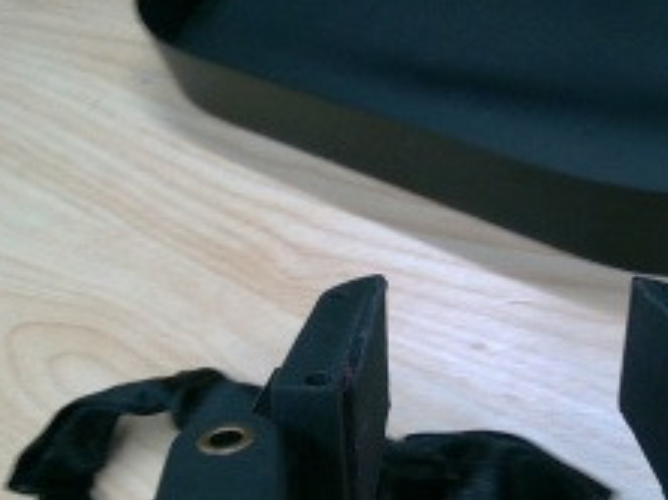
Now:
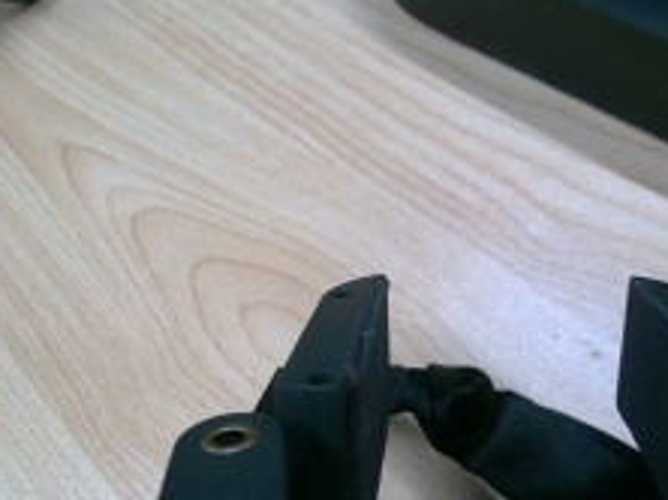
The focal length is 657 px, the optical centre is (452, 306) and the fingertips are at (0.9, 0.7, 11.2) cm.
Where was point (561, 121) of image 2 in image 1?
[309, 178]
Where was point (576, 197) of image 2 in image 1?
[317, 234]
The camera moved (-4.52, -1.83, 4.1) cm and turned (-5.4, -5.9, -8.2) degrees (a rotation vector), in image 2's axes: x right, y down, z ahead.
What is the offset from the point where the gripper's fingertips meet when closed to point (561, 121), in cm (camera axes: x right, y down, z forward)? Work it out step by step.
Same point in image 1: (309, 178)
Lens distortion: small
Without the rotation = (309, 178) rotated by (5.4, 5.9, 8.2) degrees = (400, 100)
Parallax in x = 400 − 561 = -161 px
Pixels from centre = 400 − 452 = -52 px
Depth = (focal length × move right − pixels from centre × move ahead) / parallax = (657 × (-4.52) − (-52) × 4.1) / (-161) = (-2969.64 − (-213.2)) / (-161) = -2756.44 / (-161) = 17.1 cm
Right of the camera = (x − centre x) × depth / focal length = (561 − 452) × 17.1 / 657 = 2.8 cm
Down from the camera = (y − centre y) × depth / focal length = (121 − 306) × 17.1 / 657 = -4.8 cm
From the fingertips = (right, down, depth) − fingertips = (2.8, -4.8, 17.1) − (0.9, 0.7, 11.2) = (1.9, -5.5, 5.9) cm
Would the fingertips close on that exact spot? no
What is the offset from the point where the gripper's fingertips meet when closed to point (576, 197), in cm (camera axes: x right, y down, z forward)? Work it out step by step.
Same point in image 1: (317, 234)
Lens distortion: small
Without the rotation = (317, 234) rotated by (5.4, 5.9, 8.2) degrees = (401, 158)
Parallax in x = 401 − 576 = -175 px
Pixels from centre = 401 − 452 = -51 px
Depth = (focal length × move right − pixels from centre × move ahead) / parallax = (657 × (-4.52) − (-51) × 4.1) / (-175) = (-2969.64 − (-209.1)) / (-175) = -2760.54 / (-175) = 15.8 cm
Right of the camera = (x − centre x) × depth / focal length = (576 − 452) × 15.8 / 657 = 3.0 cm
Down from the camera = (y − centre y) × depth / focal length = (197 − 306) × 15.8 / 657 = -2.6 cm
From the fingertips = (right, down, depth) − fingertips = (3.0, -2.6, 15.8) − (0.9, 0.7, 11.2) = (2.1, -3.3, 4.6) cm
Would the fingertips close on that exact spot? no
